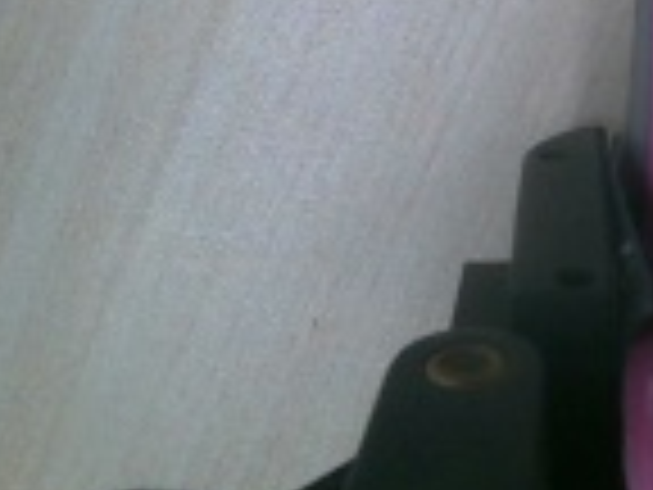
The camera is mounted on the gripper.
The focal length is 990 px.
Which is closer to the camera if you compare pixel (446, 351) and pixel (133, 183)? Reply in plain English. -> Pixel (446, 351), by the look of it.
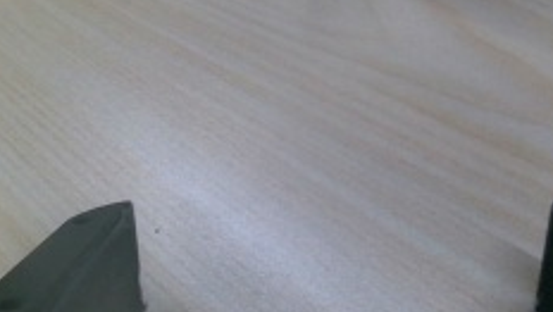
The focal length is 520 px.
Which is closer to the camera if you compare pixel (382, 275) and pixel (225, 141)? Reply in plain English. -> Pixel (382, 275), by the look of it.
